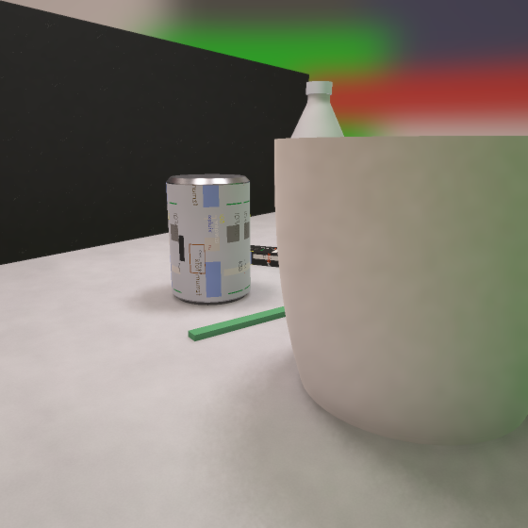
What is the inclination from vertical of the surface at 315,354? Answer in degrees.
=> 12 degrees.
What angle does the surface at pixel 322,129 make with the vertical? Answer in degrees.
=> 26 degrees.
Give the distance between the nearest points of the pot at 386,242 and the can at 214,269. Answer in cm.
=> 9.3 centimeters.
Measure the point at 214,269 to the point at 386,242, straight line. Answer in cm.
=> 22.5 centimeters.
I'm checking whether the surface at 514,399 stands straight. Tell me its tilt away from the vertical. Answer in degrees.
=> 12 degrees.
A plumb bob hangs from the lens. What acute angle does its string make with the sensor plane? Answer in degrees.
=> 15 degrees.
